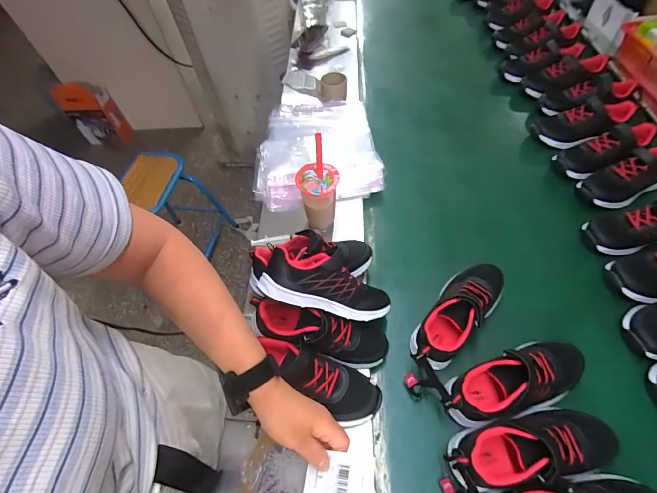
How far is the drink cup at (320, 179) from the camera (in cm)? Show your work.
Edge pixels: (321, 134), (309, 228)
Real span across the view: about 19.4 cm
Span in the image = sqrt((321 - 309)^2 + (228 - 134)^2) = 95 px
Focal length: about 330 px
Distance = focal length * real span / span in the image = 330 * 19.4 / 95 = 67.4 cm
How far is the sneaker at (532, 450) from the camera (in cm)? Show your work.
Edge pixels: (448, 466), (614, 431)
Real span across the view: about 25.0 cm
Span in the image = sqrt((614 - 448)^2 + (466 - 431)^2) = 170 px
Distance = focal length * real span / span in the image = 330 * 25.0 / 170 = 48.5 cm
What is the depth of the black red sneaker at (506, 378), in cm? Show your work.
Edge pixels: (444, 404), (584, 360)
Real span across the view: about 23.8 cm
Span in the image = sqrt((584 - 444)^2 + (404 - 360)^2) = 147 px
Distance = focal length * real span / span in the image = 330 * 23.8 / 147 = 53.4 cm
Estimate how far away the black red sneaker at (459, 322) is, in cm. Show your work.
Edge pixels: (494, 265), (416, 359)
Real span across the view: about 22.2 cm
Span in the image = sqrt((494 - 416)^2 + (359 - 265)^2) = 122 px
Distance = focal length * real span / span in the image = 330 * 22.2 / 122 = 60.0 cm
